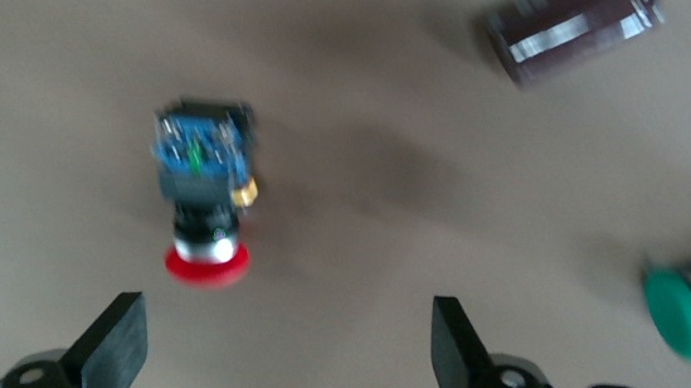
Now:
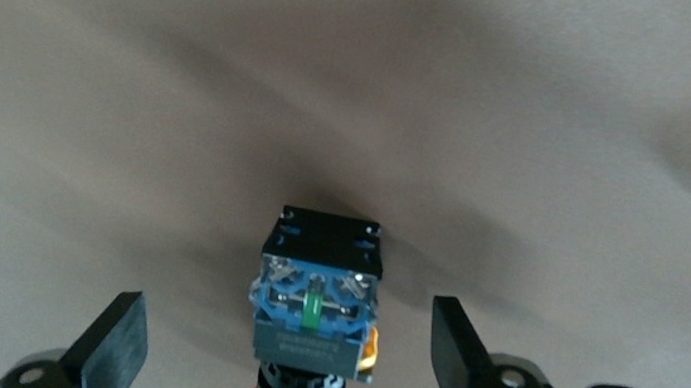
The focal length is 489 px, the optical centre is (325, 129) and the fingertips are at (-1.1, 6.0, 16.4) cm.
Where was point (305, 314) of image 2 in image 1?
[191, 162]
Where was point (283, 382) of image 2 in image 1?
[187, 219]
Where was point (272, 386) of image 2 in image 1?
[181, 223]
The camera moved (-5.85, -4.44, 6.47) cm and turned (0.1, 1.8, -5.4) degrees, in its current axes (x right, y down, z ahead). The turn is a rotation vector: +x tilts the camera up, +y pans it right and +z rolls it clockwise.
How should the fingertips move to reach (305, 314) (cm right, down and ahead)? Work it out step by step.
In image 1: (191, 162)
Lens distortion: small
Corrected for the turn = (191, 162) rotated by (-0.1, -1.8, 5.4) degrees = (172, 150)
Parallax in y = 150 - 314 = -164 px
Pixels from centre = 150 - 129 = 21 px
Depth = (focal length * move down - pixels from centre * move ahead) / parallax = (489 * (-4.44) - 21 * 6.47) / (-164) = (-2171.16 - 135.87) / (-164) = -2307.03 / (-164) = 14.1 cm
Right of the camera = (x - centre x) * depth / focal length = (305 - 325) * 14.1 / 489 = -0.6 cm
Down from the camera = (y - centre y) * depth / focal length = (314 - 129) * 14.1 / 489 = 5.3 cm
From the fingertips = (right, down, depth) - fingertips = (-0.6, 5.3, 14.1) - (-1.1, 6.0, 16.4) = (0.5, -0.7, -2.3) cm
Between the fingers? yes
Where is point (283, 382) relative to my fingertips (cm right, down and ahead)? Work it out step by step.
In image 1: (187, 219)
Lens distortion: small
Corrected for the turn = (187, 219) rotated by (-0.1, -1.8, 5.4) degrees = (162, 207)
Parallax in y = 207 - 382 = -175 px
Pixels from centre = 207 - 129 = 78 px
Depth = (focal length * move down - pixels from centre * move ahead) / parallax = (489 * (-4.44) - 78 * 6.47) / (-175) = (-2171.16 - 504.66) / (-175) = -2675.82 / (-175) = 15.3 cm
Right of the camera = (x - centre x) * depth / focal length = (283 - 325) * 15.3 / 489 = -1.3 cm
Down from the camera = (y - centre y) * depth / focal length = (382 - 129) * 15.3 / 489 = 7.9 cm
From the fingertips = (right, down, depth) - fingertips = (-1.3, 7.9, 15.3) - (-1.1, 6.0, 16.4) = (-0.2, 1.9, -1.1) cm
Between the fingers? no
